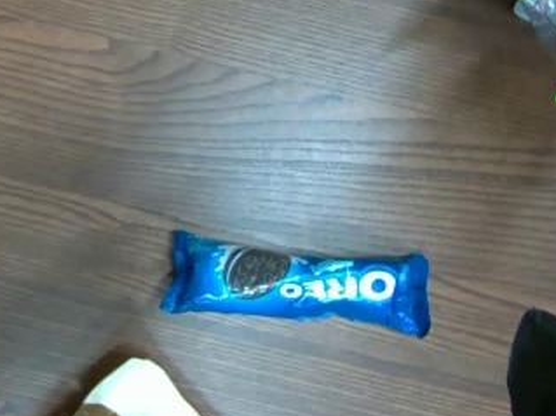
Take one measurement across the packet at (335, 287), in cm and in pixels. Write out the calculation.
Real size ≈ 18.3 cm
Endpoints: (175, 272), (426, 296)
Size in the image = √((426 − 175)² + (296 − 272)²) = 252 px
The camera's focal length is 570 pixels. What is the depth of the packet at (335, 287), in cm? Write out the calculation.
Depth = focal length × real size ÷ size in the image = 570 × 18.3 ÷ 252 = 41.4 cm
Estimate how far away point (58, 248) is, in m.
0.428
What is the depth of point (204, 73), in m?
0.443
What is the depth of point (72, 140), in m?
0.434
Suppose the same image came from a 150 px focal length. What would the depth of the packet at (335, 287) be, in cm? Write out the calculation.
Depth = focal length × real size ÷ size in the image = 150 × 18.3 ÷ 252 = 10.9 cm
